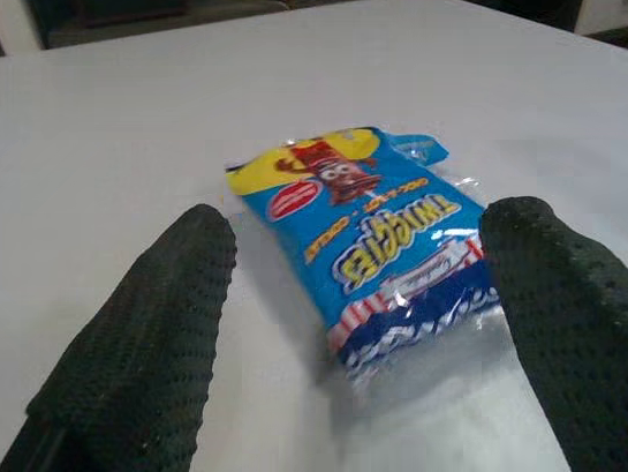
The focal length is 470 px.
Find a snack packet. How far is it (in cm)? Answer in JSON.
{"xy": [379, 238], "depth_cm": 20.5}
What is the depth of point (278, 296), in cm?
23.1
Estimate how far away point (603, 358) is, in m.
0.06
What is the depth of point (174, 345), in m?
0.07
